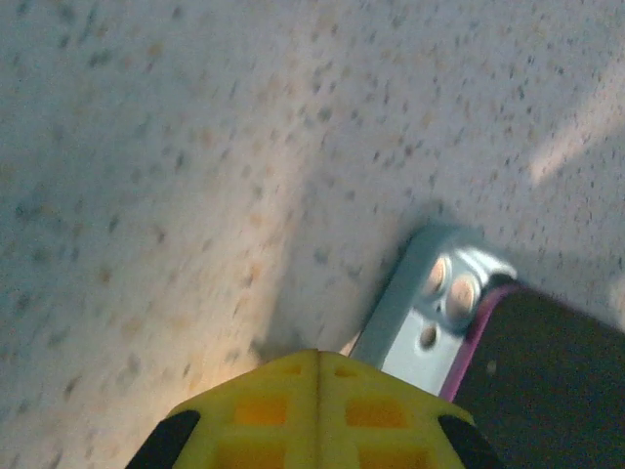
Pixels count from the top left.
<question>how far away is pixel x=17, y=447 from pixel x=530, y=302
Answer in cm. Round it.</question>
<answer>About 14 centimetres</answer>
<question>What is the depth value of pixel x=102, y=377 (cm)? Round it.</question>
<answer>About 7 centimetres</answer>
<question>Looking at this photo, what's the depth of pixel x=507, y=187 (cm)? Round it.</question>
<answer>About 13 centimetres</answer>
